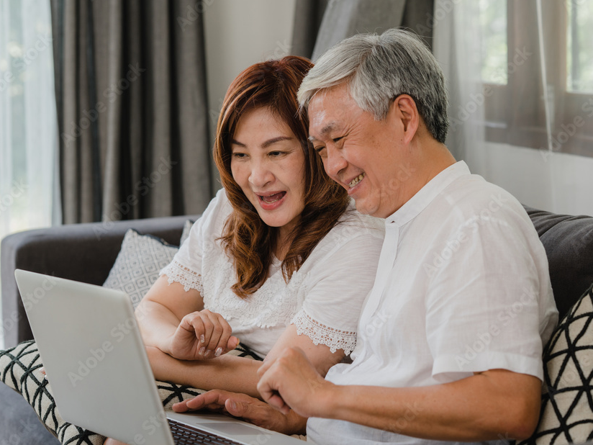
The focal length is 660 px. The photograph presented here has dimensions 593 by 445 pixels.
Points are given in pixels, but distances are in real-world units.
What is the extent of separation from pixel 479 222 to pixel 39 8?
2.35 meters

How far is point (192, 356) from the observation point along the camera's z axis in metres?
1.39

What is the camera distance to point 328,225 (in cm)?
148

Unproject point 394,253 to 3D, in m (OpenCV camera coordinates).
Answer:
(0.18, 0.06, 1.20)

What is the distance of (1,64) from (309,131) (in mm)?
1947

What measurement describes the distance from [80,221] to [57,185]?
19cm

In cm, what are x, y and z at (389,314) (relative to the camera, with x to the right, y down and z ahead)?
(16, 15, 112)

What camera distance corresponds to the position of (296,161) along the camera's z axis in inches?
58.2

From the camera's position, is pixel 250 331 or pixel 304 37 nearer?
pixel 250 331

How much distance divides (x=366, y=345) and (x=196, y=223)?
71 centimetres

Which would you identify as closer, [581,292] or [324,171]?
[581,292]

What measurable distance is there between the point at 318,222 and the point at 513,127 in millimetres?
848

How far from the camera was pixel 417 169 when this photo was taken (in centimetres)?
116

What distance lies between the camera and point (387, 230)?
123cm

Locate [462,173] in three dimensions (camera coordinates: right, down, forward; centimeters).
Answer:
(29, -9, 115)

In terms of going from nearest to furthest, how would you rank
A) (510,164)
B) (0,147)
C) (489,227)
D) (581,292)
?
(489,227), (581,292), (510,164), (0,147)

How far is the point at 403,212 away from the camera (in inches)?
46.2

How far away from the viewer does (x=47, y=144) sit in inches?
110

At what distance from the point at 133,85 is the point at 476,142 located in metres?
1.54

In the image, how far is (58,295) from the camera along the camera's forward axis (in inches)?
41.9

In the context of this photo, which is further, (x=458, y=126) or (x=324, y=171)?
(x=458, y=126)

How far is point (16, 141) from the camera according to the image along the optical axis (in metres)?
2.78

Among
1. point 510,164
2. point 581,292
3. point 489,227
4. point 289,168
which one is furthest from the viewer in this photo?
point 510,164
